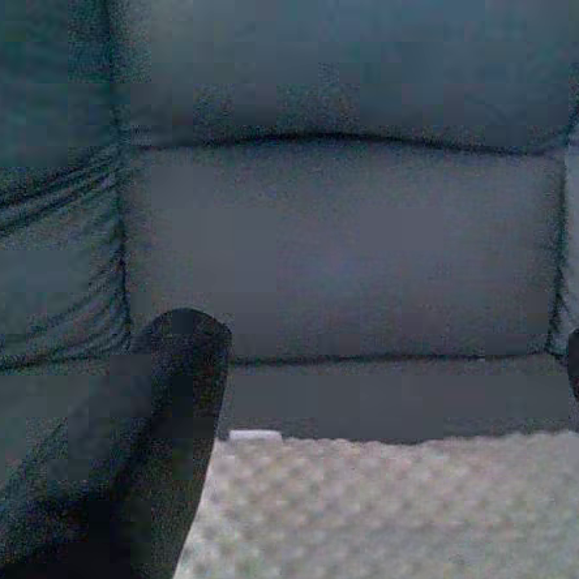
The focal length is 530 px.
What's the actual width across the fabric seen at column 329, row 248 (centimetres)? Roughly is fine. Number only.
24
The fabric seen at column 329, row 248 — how long is it (centimetres)? Roughly is fine. Number only.
50
